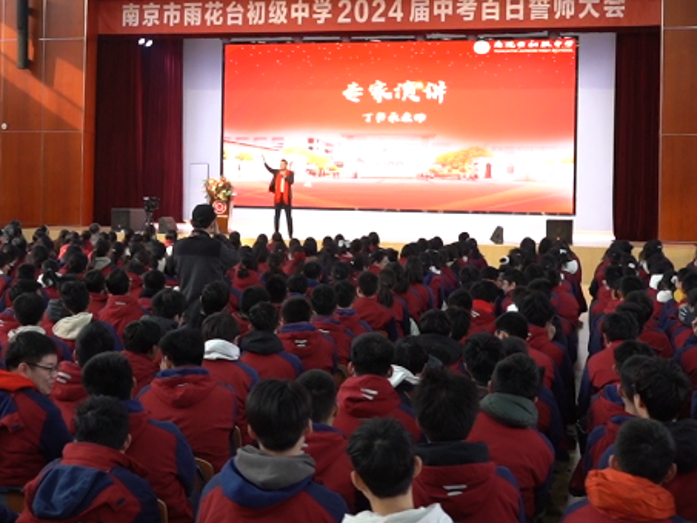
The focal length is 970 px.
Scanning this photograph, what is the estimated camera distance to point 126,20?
1598cm

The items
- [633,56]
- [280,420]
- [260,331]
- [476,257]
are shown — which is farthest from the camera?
[633,56]

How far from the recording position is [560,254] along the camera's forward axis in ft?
27.5

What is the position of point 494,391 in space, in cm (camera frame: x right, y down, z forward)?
(46, 41, 316)

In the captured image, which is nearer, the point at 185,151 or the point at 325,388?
the point at 325,388

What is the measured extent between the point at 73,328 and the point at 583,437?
2.33m

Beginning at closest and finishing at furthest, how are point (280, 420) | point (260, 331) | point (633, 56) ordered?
point (280, 420) → point (260, 331) → point (633, 56)

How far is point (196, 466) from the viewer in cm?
310

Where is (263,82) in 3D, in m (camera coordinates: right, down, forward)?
(-1.45, -3.07, 16.43)

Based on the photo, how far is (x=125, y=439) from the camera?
2.54 meters

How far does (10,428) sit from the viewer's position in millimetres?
2984

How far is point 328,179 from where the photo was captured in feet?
53.4

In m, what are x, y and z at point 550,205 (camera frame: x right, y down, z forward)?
(3.19, -0.91, 15.60)

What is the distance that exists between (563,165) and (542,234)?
1159 mm

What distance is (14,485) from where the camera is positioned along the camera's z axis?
118 inches

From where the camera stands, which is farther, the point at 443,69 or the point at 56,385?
the point at 443,69

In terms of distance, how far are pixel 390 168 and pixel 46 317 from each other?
37.8 feet

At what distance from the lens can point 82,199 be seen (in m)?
15.8

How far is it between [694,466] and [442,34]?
43.1 feet

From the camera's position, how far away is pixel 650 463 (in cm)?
229

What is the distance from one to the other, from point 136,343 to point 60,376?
0.68 m

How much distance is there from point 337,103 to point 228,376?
1273 centimetres

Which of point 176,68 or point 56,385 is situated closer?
point 56,385
